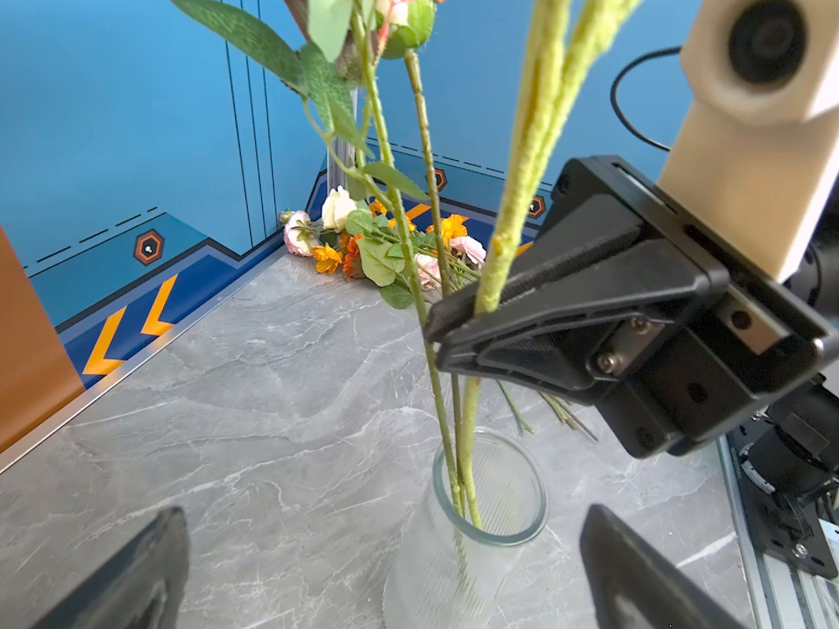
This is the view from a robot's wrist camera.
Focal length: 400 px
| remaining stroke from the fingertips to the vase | 83 mm |
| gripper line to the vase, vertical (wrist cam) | down 143 mm |
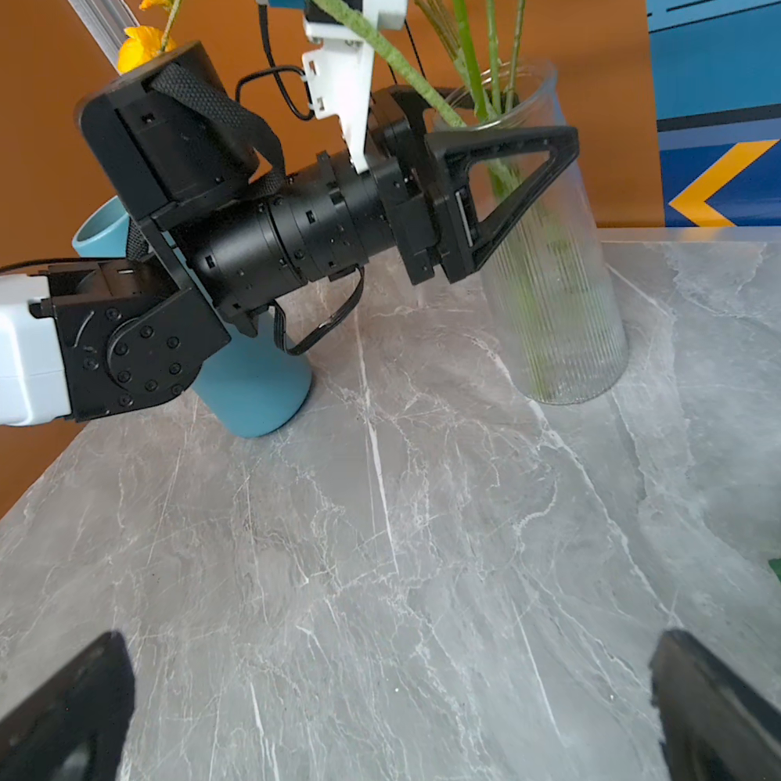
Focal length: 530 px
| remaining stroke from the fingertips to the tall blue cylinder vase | 335 mm |
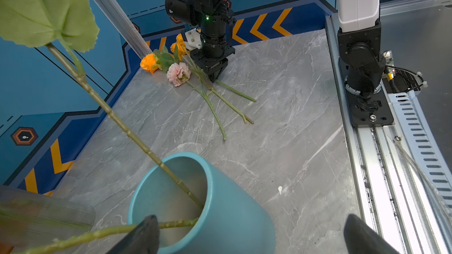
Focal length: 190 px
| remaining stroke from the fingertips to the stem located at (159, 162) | 69 mm |
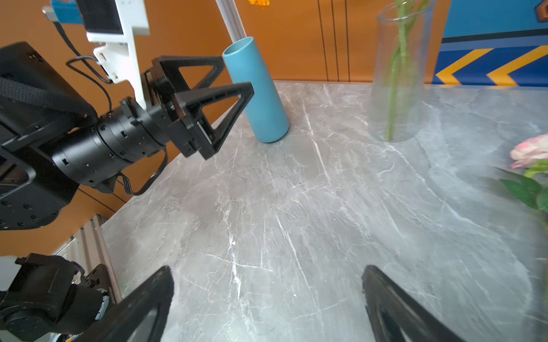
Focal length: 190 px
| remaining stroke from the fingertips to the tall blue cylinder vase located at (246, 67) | 364 mm |
